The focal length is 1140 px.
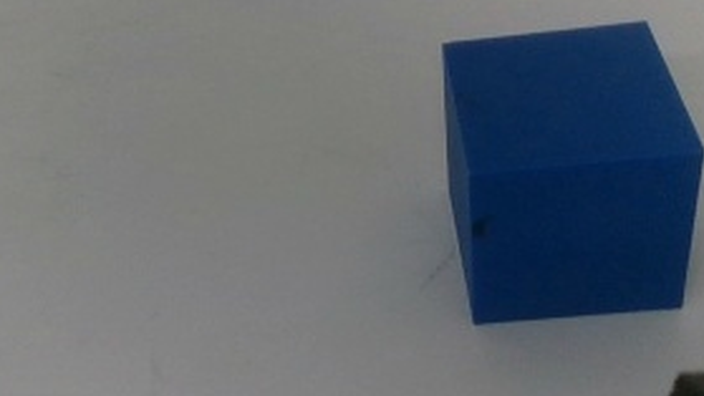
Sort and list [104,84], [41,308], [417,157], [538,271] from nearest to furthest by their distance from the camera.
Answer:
[538,271] < [41,308] < [417,157] < [104,84]

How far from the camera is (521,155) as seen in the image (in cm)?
25.7

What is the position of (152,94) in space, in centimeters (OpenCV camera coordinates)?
(-6.5, -3.4, 36.9)

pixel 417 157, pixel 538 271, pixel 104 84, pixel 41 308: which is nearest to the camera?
pixel 538 271

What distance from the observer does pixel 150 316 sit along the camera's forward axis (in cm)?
29.9

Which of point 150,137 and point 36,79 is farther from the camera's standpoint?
point 36,79

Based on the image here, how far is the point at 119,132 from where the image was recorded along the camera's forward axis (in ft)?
1.17

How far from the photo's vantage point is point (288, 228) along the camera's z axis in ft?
1.05

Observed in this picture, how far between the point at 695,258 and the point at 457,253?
5.9 cm

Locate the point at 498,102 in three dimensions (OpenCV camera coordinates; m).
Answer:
(0.034, -0.023, 0.272)

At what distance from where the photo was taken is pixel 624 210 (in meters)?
0.26

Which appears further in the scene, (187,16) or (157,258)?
(187,16)

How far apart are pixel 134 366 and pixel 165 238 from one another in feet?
0.15

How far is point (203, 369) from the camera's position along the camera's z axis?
0.936 feet

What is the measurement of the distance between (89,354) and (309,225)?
7.0cm

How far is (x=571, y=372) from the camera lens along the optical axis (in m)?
0.28

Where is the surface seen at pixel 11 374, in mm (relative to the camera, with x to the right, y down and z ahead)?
(-87, 45, 288)

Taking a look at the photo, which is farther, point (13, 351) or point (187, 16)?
point (187, 16)

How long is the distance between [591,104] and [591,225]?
0.03 m

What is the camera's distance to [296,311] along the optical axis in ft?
0.97

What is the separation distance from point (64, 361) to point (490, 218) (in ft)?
0.38

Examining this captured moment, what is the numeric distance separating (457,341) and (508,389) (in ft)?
0.06

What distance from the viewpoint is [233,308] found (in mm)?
299
